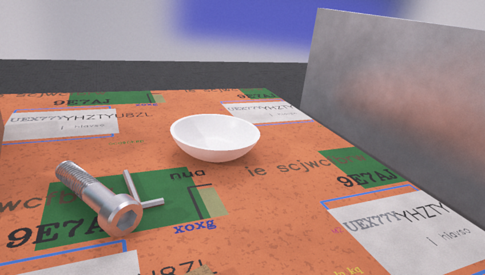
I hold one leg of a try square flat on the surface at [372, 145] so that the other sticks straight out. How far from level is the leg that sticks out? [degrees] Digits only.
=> 0
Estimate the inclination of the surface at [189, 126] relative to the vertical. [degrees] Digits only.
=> 32
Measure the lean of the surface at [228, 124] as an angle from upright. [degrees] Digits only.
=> 31
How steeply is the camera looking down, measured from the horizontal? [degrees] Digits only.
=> 25
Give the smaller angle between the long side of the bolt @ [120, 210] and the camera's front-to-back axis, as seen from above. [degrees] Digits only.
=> 53
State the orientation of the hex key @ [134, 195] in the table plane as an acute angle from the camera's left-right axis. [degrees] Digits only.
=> 61
